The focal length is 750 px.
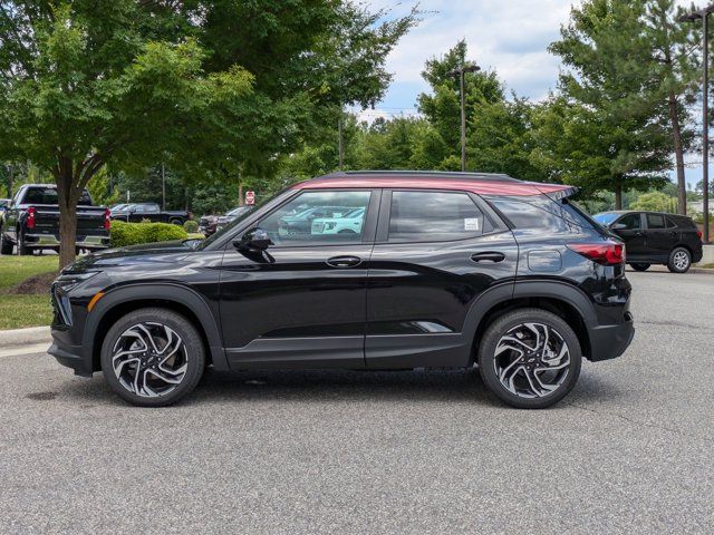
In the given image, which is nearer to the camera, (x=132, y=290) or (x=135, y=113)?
(x=132, y=290)

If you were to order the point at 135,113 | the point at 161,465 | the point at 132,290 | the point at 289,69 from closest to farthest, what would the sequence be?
the point at 161,465
the point at 132,290
the point at 135,113
the point at 289,69

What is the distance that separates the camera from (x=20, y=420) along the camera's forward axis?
17.0 feet

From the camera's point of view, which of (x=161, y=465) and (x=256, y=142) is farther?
(x=256, y=142)

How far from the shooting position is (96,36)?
33.7 ft

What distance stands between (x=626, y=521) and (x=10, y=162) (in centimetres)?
1148

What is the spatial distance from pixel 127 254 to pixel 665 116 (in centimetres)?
2963

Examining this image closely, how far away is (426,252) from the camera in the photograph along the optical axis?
5.52 m

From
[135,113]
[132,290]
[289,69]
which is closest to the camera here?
[132,290]

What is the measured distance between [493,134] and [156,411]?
36.9 meters

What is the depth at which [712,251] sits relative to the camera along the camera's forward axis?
81.6 ft

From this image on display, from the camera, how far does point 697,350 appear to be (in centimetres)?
796

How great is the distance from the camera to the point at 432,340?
5.47 m

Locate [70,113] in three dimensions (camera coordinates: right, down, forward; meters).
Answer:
(-3.64, -1.97, 9.58)

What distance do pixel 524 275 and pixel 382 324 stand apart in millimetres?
1095

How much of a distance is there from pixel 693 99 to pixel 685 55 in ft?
5.78

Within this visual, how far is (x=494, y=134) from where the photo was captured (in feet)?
132

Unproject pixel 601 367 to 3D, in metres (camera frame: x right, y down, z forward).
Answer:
(2.30, 0.94, 7.08)

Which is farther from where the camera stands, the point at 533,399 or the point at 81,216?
the point at 81,216

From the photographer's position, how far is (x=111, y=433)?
4.89 m

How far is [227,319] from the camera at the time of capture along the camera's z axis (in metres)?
5.43

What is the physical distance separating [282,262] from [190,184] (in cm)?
1017

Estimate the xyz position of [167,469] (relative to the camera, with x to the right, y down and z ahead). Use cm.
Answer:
(-105, 112, 416)
